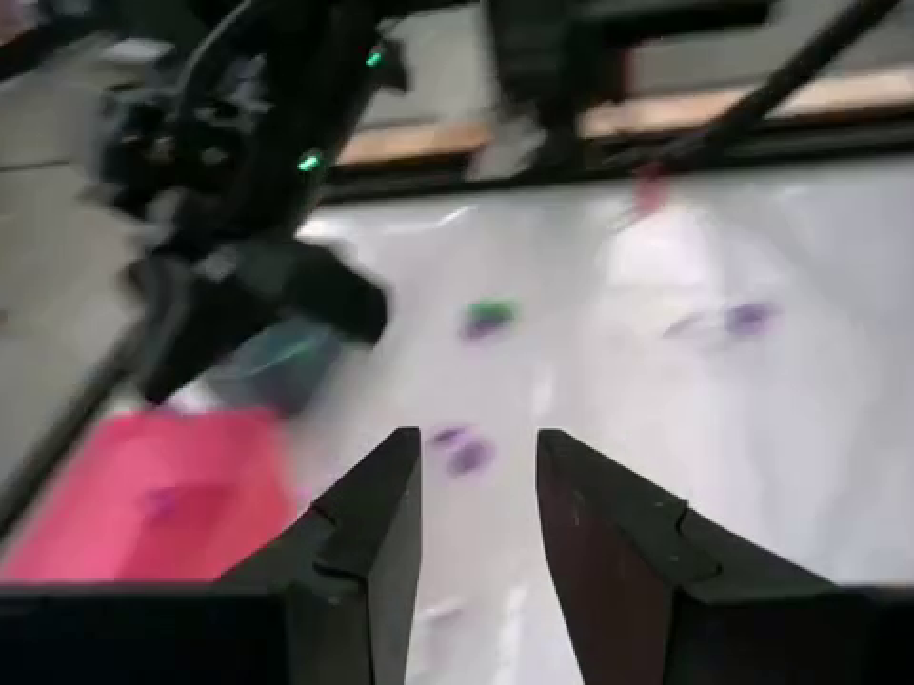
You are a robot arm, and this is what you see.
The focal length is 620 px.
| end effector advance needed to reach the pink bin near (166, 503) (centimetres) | 26.1 |
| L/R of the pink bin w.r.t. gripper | left |
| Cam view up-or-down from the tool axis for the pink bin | down |
